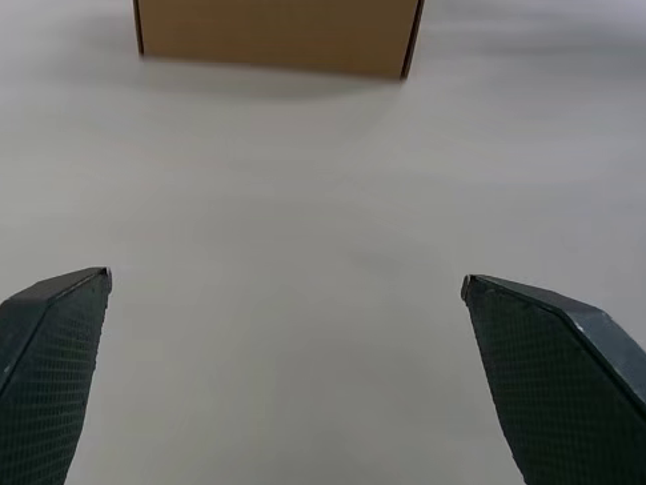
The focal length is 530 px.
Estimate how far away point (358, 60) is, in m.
0.28
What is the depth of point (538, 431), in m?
0.07
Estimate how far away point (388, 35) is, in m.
0.27
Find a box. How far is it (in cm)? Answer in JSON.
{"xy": [311, 1], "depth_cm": 26.6}
